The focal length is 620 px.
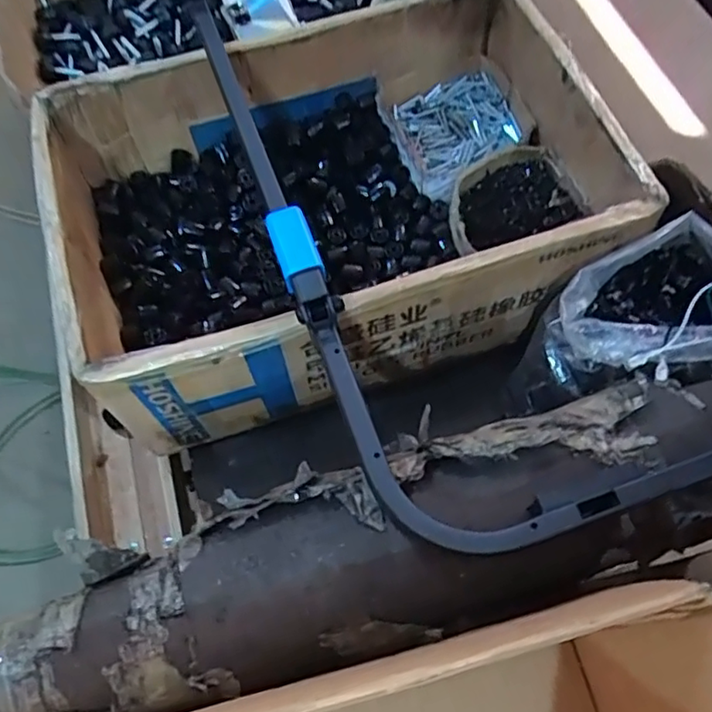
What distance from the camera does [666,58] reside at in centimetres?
146.6

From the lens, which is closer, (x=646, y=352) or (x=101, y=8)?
(x=646, y=352)

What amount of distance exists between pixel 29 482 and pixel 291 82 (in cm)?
107.0

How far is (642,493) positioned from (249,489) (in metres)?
0.459

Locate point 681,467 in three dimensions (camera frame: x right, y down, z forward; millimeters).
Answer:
(205, 70, 382)

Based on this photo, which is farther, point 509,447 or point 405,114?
point 405,114

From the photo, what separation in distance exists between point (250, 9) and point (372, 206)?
308 mm

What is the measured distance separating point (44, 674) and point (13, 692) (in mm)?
20

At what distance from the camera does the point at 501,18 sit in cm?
69.0

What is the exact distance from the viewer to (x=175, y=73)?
635 millimetres

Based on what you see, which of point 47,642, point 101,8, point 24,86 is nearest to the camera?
point 47,642

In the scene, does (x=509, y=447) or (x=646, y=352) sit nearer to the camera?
(x=509, y=447)

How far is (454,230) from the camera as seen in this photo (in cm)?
65.6

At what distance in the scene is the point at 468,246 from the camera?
64.5 cm

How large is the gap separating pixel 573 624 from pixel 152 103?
631 millimetres

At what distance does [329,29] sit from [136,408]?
42.8 centimetres

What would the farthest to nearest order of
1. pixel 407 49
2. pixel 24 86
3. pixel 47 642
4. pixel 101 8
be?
pixel 101 8 → pixel 24 86 → pixel 407 49 → pixel 47 642

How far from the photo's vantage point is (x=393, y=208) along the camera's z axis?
0.710 metres

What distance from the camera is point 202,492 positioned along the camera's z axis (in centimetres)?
69.0

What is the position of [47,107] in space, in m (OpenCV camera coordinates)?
(-0.305, -0.245, 0.632)

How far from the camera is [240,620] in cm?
38.4

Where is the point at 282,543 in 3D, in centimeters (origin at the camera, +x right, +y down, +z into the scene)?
(-4.9, 12.6, 41.1)

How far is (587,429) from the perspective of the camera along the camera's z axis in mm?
436
